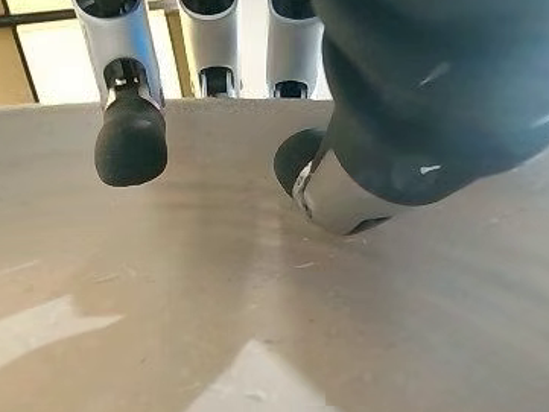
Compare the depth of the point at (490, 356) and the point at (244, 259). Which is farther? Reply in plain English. The point at (244, 259), I'd say.
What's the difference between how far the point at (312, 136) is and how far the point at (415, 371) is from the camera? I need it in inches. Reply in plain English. Roughly 0.9 inches.
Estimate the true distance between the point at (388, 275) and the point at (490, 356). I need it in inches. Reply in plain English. It comes to 1.5 inches.
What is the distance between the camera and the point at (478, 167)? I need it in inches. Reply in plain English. Roughly 3.4 inches from the viewpoint.
